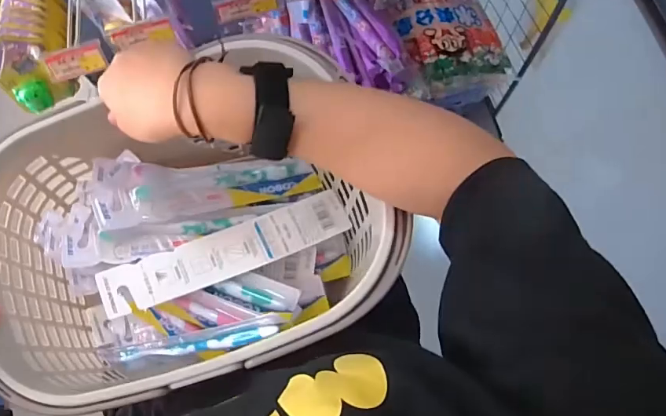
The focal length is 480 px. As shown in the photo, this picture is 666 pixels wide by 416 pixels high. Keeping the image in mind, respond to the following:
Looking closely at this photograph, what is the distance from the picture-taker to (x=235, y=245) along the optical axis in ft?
1.384

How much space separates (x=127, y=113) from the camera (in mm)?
322

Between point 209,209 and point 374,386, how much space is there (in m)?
0.241

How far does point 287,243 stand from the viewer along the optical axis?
0.434 metres

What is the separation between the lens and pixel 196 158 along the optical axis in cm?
51.4

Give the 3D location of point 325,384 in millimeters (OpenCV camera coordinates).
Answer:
(0, 99, 261)

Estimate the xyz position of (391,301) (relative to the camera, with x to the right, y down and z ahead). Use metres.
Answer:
(0.043, 0.065, 0.335)

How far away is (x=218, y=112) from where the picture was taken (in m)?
0.286

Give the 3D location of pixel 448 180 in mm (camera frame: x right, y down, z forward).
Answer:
(73, -15, 298)

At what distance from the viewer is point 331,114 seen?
28.4cm

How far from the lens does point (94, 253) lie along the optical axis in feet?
1.278

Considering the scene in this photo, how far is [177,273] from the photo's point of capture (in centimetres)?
39.7

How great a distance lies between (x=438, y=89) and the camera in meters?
0.894
